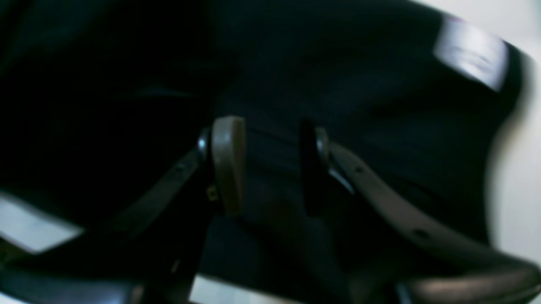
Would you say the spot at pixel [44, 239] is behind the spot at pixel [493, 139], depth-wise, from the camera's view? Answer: no
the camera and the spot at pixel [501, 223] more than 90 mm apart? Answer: yes
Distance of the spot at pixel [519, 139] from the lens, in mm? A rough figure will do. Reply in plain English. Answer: 178 mm, roughly.
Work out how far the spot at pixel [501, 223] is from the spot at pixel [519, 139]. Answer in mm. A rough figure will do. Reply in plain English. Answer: Roughly 67 mm.
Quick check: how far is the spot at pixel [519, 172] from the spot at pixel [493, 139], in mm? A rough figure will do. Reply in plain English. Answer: About 33 mm.
